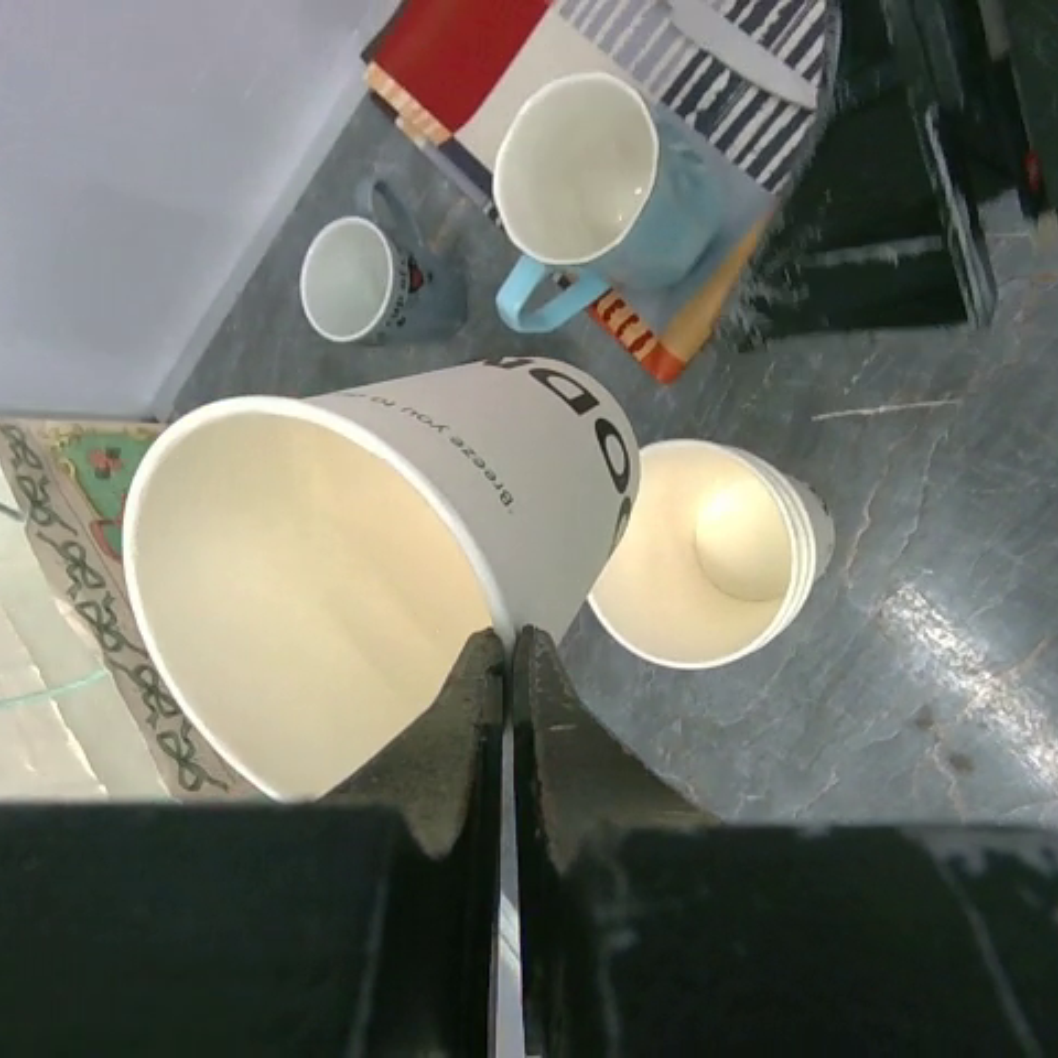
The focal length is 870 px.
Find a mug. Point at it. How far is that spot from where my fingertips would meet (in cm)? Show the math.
Where the fingertips would meet: at (512, 640), depth ≈ 14.9 cm
Mug: at (605, 188), depth ≈ 39.1 cm
Forward = object depth - fingertip depth = 39.1 - 14.9 = 24.2 cm
Right of the fingertips ≈ 3.9 cm
Down from the fingertips ≈ -17.4 cm
Straight-line distance = sqrt(forward^2 + right^2 + down^2) = sqrt(24.2^2 + 3.9^2 + (-17.4)^2) = 30.1 cm
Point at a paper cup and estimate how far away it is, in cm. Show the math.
Position in the image: (320, 545)
Edge pixels: (158, 669), (590, 379)
Size in the image = sqrt((590 - 158)^2 + (669 - 379)^2) = 520 px
Physical size ≈ 12.0 cm
Depth = focal length * physical size / size in the image = 870 * 12.0 / 520 = 20.1 cm
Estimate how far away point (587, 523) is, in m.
0.183
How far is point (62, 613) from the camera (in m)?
0.337
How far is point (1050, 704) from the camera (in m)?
0.399
